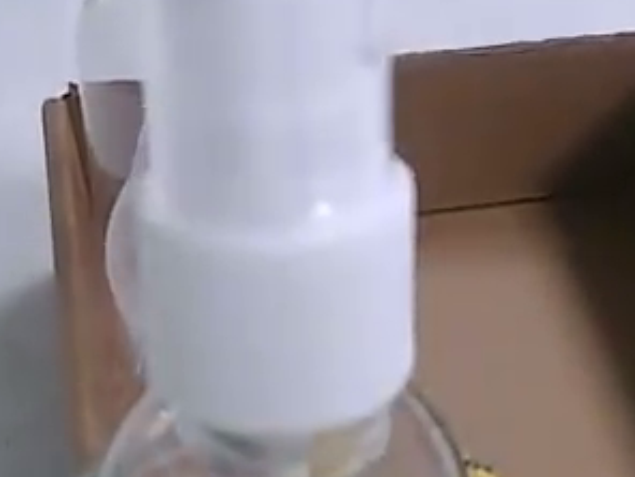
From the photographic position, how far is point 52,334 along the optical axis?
9.51 inches

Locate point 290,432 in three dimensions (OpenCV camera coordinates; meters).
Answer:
(-0.002, 0.017, 0.085)

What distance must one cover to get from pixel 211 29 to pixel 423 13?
255 millimetres

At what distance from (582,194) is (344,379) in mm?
201

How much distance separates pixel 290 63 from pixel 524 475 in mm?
165

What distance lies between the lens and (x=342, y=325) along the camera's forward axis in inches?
3.28

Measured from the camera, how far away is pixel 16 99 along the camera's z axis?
29.0cm

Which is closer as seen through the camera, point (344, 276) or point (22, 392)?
point (344, 276)

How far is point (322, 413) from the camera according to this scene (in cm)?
8.5

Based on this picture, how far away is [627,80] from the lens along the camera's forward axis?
250 millimetres

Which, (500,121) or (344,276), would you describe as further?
(500,121)

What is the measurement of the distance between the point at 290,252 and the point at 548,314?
0.585 feet

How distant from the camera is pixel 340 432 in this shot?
0.088 meters

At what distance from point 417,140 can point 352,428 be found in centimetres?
17.0

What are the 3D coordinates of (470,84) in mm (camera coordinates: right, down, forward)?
(36, -36, 245)

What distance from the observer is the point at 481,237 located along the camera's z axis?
10.32 inches

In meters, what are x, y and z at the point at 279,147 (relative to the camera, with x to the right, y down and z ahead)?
(-0.003, -0.007, 0.078)

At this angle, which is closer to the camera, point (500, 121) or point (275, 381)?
point (275, 381)

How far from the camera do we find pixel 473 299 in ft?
0.814

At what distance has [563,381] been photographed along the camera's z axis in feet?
0.775

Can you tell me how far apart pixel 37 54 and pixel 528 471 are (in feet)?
0.632
